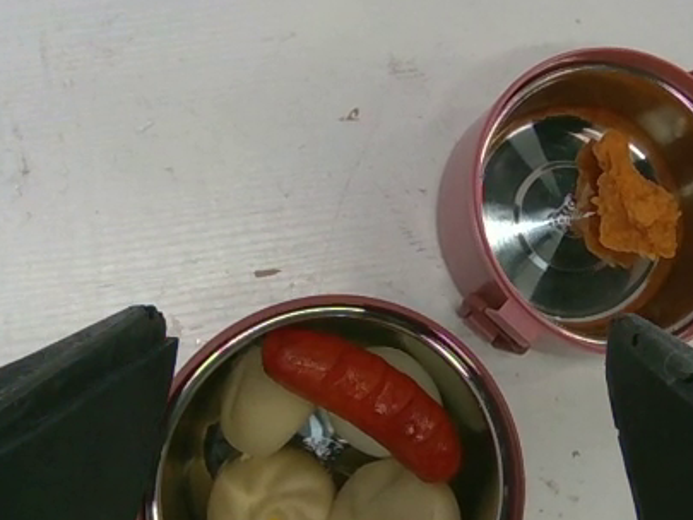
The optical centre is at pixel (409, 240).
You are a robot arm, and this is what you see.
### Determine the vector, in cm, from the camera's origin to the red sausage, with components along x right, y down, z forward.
(-3.4, 4.9, 28.5)

